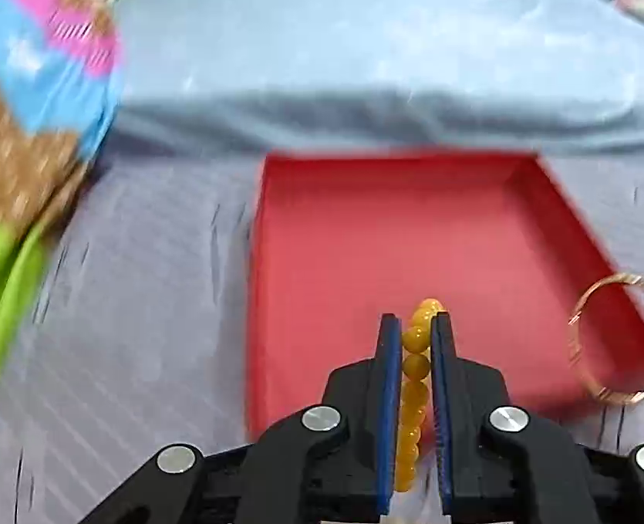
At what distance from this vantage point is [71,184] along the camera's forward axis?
0.44 m

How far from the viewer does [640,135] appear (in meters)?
0.53

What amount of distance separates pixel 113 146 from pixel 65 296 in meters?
0.26

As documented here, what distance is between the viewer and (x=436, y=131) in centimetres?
53.5

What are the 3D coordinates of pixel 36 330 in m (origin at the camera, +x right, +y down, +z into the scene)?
(-0.220, 0.058, 0.314)

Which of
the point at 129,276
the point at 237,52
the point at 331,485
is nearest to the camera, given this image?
the point at 331,485

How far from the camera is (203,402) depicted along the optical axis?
0.28 m

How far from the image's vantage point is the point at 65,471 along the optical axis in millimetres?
240

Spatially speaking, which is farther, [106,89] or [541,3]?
[541,3]

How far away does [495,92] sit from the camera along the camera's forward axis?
51.0 cm

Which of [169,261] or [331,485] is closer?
[331,485]

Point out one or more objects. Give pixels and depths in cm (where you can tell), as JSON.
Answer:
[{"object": "shallow red tray", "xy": [438, 174], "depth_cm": 40.0}, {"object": "light blue pillow", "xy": [415, 50], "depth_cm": 58.6}, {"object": "yellow bead bracelet", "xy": [413, 390]}]

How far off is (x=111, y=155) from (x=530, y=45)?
633mm

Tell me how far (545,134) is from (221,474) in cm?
58.3

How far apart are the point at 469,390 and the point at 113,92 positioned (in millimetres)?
536

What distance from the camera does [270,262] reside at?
0.36 m

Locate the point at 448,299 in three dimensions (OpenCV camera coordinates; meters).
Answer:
(0.090, 0.028, 0.333)

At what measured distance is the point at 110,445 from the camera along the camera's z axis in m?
0.26
